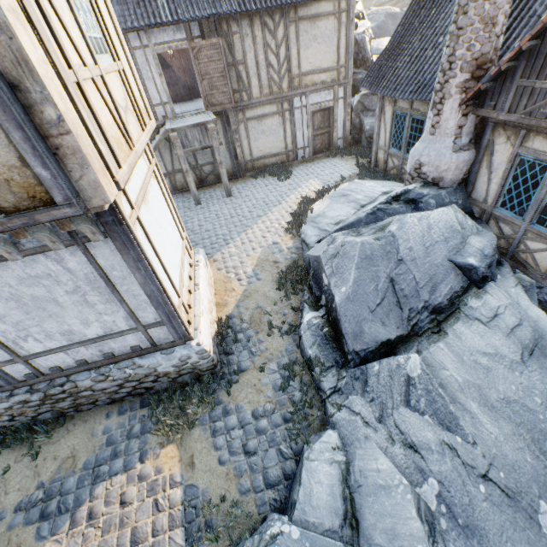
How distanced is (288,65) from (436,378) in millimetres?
12570

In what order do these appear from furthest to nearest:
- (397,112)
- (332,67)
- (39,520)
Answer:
(332,67) > (397,112) > (39,520)

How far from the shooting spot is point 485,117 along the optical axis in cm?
626

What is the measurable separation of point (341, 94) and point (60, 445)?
50.8 ft

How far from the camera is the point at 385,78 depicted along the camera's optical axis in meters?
9.41

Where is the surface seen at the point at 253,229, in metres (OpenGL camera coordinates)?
(-0.71, 1.56, -9.72)

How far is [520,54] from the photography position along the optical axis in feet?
16.7

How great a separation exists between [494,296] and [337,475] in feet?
16.2

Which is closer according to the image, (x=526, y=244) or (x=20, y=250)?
(x=20, y=250)

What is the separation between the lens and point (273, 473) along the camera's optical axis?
423 centimetres

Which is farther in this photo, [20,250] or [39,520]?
[39,520]

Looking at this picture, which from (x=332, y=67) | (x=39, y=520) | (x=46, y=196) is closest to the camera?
(x=46, y=196)

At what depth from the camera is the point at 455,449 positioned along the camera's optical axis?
3877mm

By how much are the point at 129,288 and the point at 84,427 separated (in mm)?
3240

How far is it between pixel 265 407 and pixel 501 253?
6.82 metres

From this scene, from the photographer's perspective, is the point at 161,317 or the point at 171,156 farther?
the point at 171,156

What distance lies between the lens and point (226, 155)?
12.7m

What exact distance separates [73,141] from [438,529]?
5.85m

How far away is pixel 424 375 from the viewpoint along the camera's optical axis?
455cm

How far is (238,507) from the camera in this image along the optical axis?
376 cm

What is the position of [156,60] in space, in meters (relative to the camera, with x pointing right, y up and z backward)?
(-4.28, 7.82, -10.02)

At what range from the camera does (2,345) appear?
422 cm

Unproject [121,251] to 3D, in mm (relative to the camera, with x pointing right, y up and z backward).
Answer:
(-2033, 292, -3666)
